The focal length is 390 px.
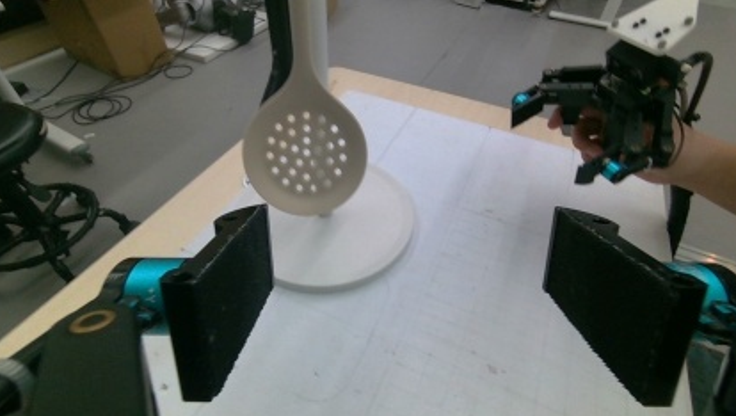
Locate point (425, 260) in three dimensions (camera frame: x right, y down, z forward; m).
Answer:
(0.063, 0.058, 0.422)

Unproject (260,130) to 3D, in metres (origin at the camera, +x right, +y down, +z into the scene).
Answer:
(-0.087, -0.063, 0.312)

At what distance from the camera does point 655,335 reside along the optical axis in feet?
0.219

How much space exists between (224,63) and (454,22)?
1781 mm

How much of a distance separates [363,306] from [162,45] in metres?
2.198

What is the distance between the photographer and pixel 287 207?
332mm

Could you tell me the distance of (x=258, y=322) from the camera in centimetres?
36.2

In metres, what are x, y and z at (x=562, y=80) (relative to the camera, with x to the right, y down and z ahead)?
(0.201, -0.131, 0.394)

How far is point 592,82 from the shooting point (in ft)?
1.257

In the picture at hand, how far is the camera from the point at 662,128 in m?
0.321

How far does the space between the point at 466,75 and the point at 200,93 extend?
1477mm

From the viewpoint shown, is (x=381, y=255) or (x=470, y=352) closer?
(x=470, y=352)

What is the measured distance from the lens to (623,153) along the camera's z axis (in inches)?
12.72

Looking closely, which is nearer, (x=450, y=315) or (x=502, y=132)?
(x=450, y=315)

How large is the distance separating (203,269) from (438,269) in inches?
14.33

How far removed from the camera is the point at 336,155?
32.7cm

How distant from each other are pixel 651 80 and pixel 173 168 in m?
1.526

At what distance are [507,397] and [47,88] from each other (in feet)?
7.795

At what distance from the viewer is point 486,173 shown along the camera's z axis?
21.11 inches

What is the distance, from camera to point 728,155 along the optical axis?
0.374 metres

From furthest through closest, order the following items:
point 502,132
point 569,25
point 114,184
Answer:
point 569,25, point 114,184, point 502,132

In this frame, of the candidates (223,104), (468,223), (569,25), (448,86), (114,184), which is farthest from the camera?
(569,25)

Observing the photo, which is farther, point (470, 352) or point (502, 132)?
point (502, 132)
